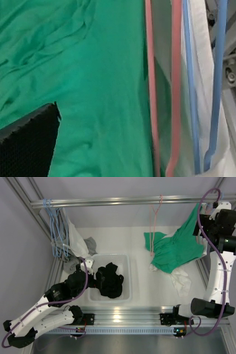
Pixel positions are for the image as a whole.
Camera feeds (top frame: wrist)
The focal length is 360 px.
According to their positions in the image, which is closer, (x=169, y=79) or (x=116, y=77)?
(x=169, y=79)

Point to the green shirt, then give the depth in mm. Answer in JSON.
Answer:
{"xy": [68, 76], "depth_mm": 478}

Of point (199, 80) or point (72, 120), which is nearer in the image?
point (199, 80)

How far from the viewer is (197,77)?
0.228 metres

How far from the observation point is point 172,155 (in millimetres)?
201

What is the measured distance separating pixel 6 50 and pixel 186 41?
12.56 inches

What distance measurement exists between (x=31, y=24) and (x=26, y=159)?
1.324 feet

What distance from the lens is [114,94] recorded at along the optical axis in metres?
0.391

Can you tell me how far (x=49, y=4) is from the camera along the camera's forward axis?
1.663ft

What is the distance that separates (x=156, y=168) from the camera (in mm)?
226

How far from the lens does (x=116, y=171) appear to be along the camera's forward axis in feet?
1.107

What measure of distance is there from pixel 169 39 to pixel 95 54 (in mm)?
224

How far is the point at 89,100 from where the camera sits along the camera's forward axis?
459mm

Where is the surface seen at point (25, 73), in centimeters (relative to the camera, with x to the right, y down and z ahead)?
(-12.0, -2.1, 48.3)

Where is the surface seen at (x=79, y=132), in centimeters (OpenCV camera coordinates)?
(-4.5, 5.2, 44.2)

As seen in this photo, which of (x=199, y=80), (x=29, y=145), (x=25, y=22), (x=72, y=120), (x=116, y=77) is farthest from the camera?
(x=25, y=22)

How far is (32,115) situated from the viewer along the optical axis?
13.4cm

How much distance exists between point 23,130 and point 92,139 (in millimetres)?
307
